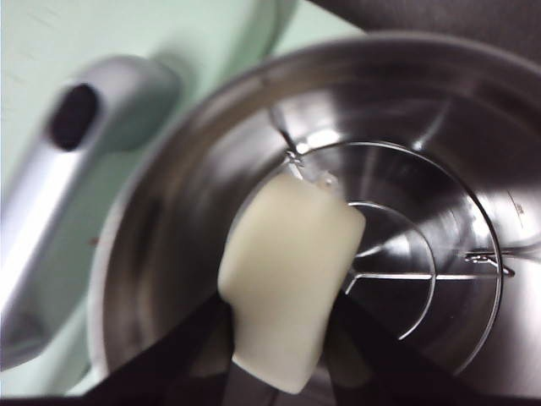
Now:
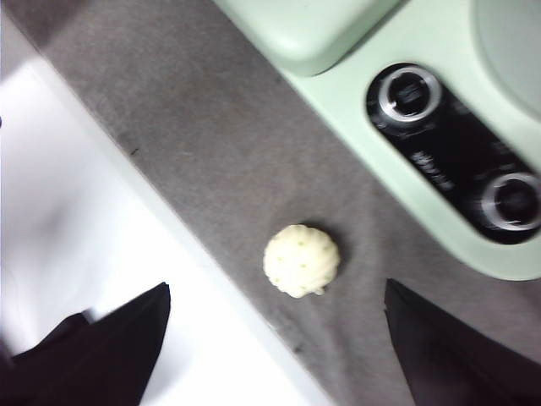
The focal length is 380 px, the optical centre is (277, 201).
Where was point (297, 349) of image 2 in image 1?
out of view
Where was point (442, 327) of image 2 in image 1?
on the gripper
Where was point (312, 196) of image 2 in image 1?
out of view
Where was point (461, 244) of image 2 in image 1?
out of view
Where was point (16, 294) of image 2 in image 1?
out of view
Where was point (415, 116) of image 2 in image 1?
out of view
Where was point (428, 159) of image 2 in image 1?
out of view
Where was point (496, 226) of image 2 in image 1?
out of view
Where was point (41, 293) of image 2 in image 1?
out of view
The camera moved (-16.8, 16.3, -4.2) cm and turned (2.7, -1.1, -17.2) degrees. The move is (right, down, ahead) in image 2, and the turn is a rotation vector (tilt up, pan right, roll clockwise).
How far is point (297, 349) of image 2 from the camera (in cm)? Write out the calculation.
Match in image 1: out of view, so can't triangulate
Depth by eye ≈ 30.9 cm
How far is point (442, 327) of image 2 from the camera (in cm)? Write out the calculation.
Match in image 1: it moves with the camera, so can't triangulate
Depth by eye ≈ 8.9 cm
